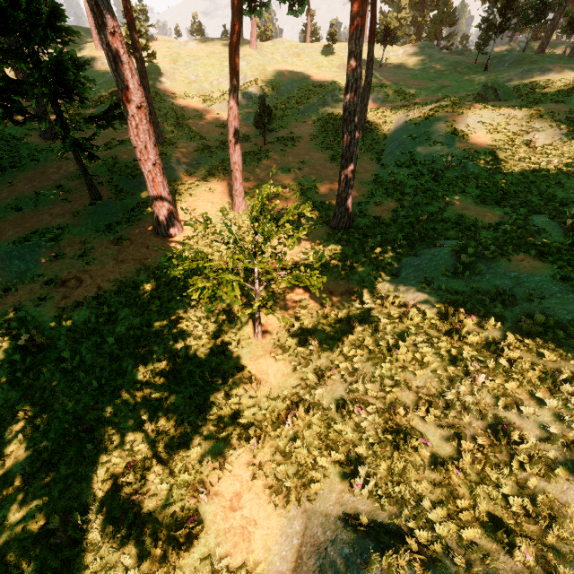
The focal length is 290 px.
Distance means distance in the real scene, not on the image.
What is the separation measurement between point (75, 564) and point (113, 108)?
16.9 m

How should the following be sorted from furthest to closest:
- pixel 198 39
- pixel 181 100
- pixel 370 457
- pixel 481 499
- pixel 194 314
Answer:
pixel 198 39
pixel 181 100
pixel 194 314
pixel 370 457
pixel 481 499

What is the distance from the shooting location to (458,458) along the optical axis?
608 cm

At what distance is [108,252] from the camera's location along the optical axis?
44.0ft

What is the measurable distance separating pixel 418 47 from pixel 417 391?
5430 centimetres

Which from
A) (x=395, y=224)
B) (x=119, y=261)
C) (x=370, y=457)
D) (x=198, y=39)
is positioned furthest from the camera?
(x=198, y=39)

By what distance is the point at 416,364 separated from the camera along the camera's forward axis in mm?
7625

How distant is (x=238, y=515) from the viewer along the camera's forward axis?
646cm

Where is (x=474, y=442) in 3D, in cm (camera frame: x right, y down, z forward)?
(402, 333, 614)

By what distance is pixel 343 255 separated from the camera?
13.0 metres

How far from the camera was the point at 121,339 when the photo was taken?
32.9ft

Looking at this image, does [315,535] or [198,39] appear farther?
[198,39]

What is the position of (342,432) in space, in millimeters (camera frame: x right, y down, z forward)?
(1384, 3658, 7203)

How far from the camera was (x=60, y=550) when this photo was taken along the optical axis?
6.03 meters

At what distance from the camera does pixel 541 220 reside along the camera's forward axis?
12.0 m

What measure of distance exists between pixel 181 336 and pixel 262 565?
6661 mm

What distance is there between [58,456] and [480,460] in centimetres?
989

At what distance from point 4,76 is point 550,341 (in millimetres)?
22165

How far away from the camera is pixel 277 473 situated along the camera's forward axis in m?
6.94

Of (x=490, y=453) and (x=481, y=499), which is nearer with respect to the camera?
(x=481, y=499)

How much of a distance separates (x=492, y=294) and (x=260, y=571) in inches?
380

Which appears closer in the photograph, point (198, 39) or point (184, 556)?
point (184, 556)

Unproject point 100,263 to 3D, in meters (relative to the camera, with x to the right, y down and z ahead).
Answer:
(-8.38, -1.07, 12.87)
